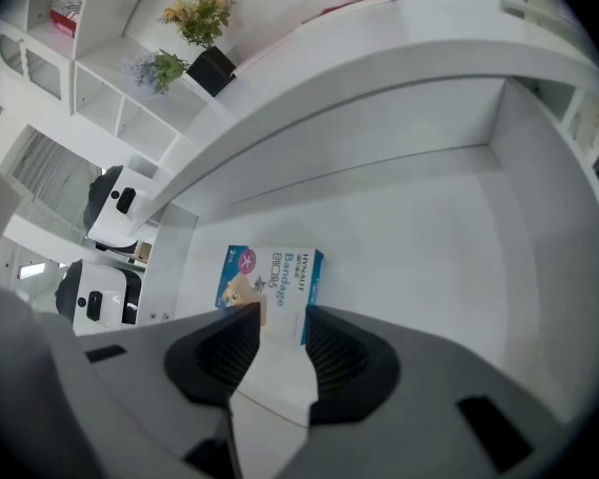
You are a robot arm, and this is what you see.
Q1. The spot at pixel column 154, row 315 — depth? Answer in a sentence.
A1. Looking through the camera, the spot at pixel column 154, row 315 is about 25.0 centimeters away.

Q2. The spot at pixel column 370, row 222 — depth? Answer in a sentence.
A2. Looking through the camera, the spot at pixel column 370, row 222 is about 15.2 centimeters away.

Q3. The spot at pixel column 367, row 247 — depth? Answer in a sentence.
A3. Looking through the camera, the spot at pixel column 367, row 247 is about 14.6 centimeters away.

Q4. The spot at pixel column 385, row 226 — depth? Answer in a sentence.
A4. Looking through the camera, the spot at pixel column 385, row 226 is about 14.3 centimeters away.

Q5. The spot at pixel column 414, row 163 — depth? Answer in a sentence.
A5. Looking through the camera, the spot at pixel column 414, row 163 is about 14.1 centimeters away.

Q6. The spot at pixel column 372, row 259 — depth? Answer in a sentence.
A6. Looking through the camera, the spot at pixel column 372, row 259 is about 14.2 centimeters away.

